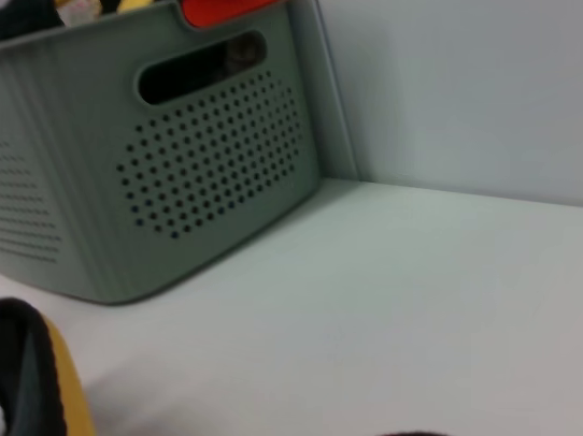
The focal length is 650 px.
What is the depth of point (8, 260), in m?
0.539
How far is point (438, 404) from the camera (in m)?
0.309
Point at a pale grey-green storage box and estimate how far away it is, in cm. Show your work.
Location: (113, 193)
Edge pixels: (109, 16), (163, 287)
Span in the image = sqrt((163 - 109)**2 + (287 - 16)**2) = 276 px
Real span ~ 19.7 cm
Depth = focal length * real span / span in the image = 650 * 19.7 / 276 = 46.4 cm
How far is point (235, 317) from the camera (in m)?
0.426
